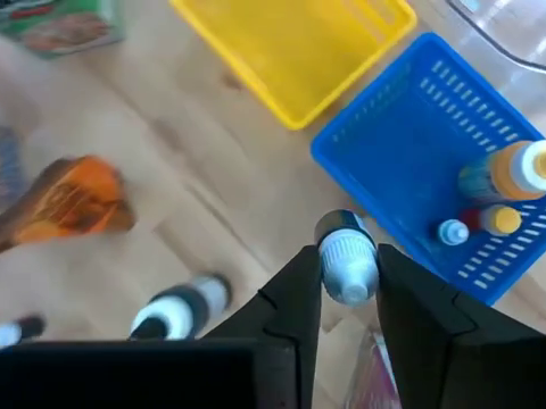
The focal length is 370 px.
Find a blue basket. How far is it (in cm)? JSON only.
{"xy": [429, 119], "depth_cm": 29.1}
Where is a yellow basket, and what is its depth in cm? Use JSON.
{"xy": [300, 46], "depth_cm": 29.7}
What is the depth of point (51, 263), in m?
0.294
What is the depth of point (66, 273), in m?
0.294
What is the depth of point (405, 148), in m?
0.291
